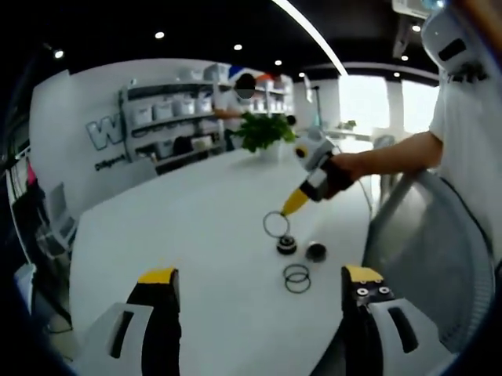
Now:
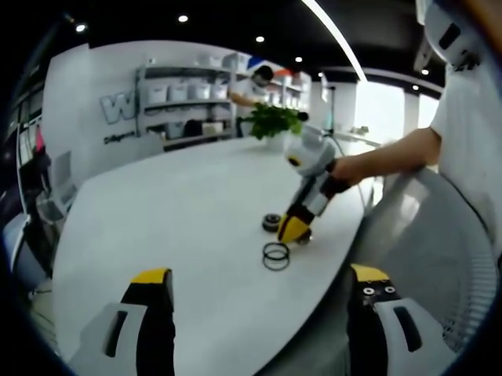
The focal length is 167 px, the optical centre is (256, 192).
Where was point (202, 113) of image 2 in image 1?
[189, 129]
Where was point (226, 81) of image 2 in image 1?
[209, 94]
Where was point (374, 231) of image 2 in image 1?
[382, 235]
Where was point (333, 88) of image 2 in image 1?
[317, 88]
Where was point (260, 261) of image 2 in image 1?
[280, 284]
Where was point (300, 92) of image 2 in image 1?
[283, 95]
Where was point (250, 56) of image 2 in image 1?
[230, 66]
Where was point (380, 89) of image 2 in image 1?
[361, 81]
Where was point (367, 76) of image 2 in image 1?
[347, 70]
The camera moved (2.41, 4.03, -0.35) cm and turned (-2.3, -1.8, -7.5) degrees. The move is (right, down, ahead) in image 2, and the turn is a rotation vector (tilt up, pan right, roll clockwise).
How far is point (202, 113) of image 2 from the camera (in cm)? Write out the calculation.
In image 1: (189, 129)
Lens distortion: too large to triangulate
Depth by eye: about 267.0 cm
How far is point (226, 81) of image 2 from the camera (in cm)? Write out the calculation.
In image 1: (209, 94)
Lens distortion: too large to triangulate
Depth by eye: about 260.1 cm
